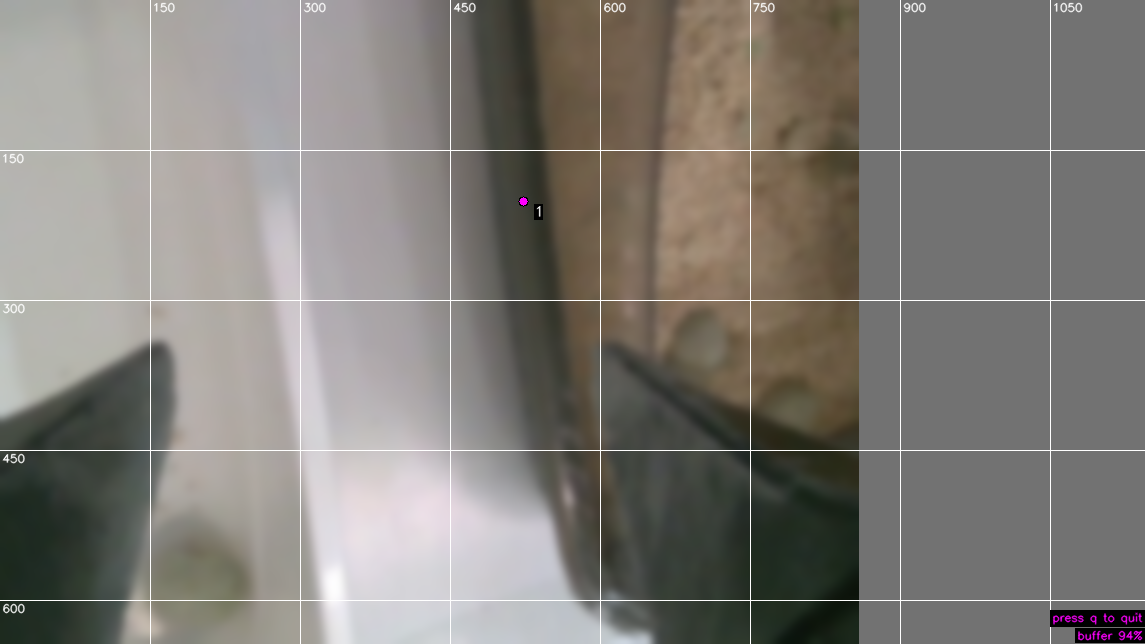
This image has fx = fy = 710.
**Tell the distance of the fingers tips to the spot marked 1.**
My estimate: 11.1cm.

